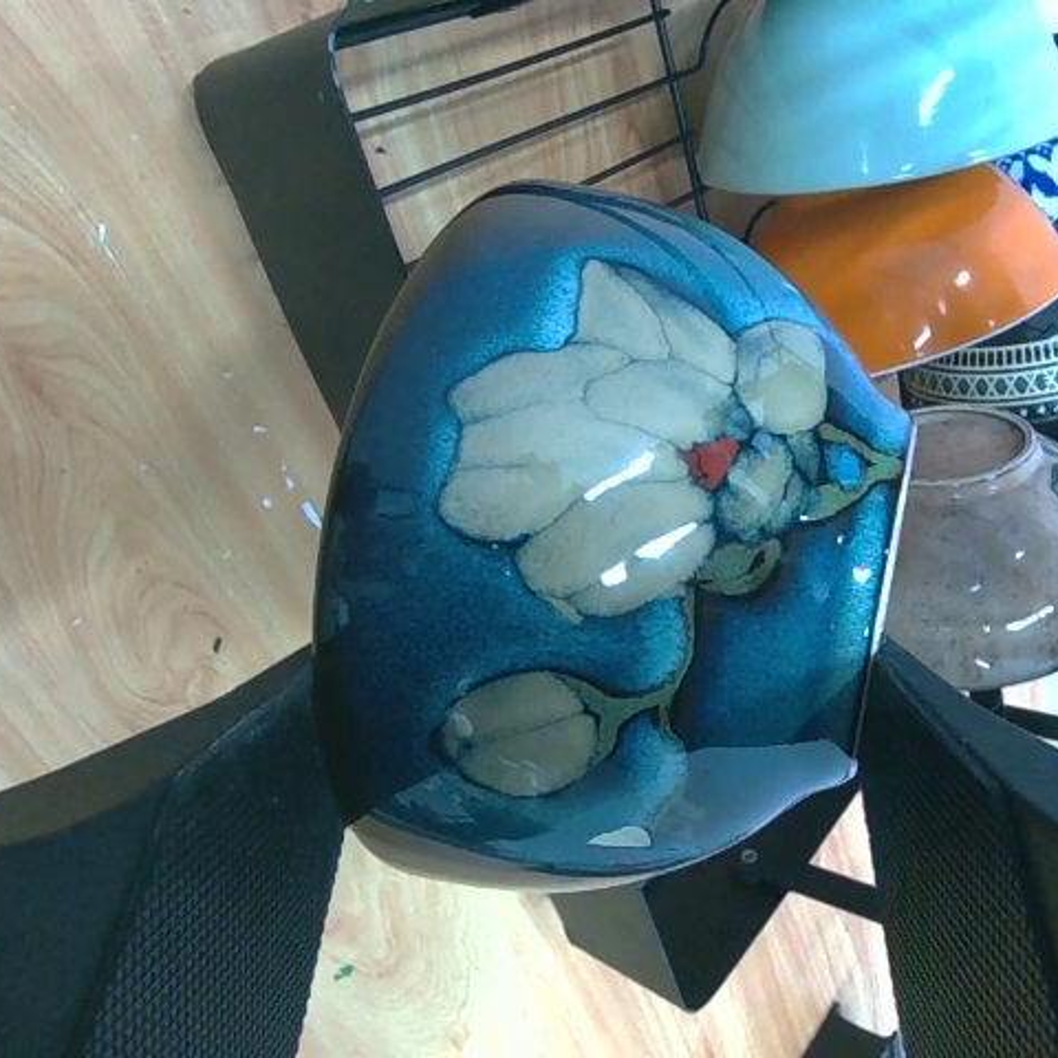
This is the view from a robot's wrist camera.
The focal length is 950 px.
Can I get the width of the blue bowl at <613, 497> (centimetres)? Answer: 7.3 cm
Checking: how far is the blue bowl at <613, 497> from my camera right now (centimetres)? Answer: 11.3 cm
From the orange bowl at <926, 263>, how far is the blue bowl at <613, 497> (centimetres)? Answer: 20.6 cm
